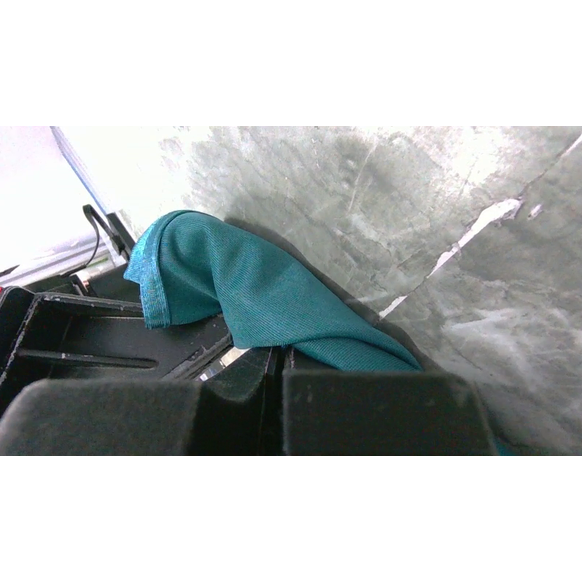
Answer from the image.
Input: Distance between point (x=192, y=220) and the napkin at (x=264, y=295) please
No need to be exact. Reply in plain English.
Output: Best guess: 2 inches.
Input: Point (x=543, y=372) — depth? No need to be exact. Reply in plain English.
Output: About 3 inches from the camera.
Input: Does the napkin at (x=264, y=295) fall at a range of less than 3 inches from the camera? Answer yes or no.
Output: No.
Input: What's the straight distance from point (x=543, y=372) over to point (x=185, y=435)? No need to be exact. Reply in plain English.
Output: They're about 3 inches apart.
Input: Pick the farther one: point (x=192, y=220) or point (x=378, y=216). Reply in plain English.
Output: Point (x=192, y=220), it's more distant.
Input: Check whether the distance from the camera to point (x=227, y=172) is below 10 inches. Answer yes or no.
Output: Yes.
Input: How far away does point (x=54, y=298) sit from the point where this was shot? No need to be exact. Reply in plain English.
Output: I'd say 5 inches.
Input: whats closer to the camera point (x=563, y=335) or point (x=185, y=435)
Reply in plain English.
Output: Should be point (x=185, y=435).
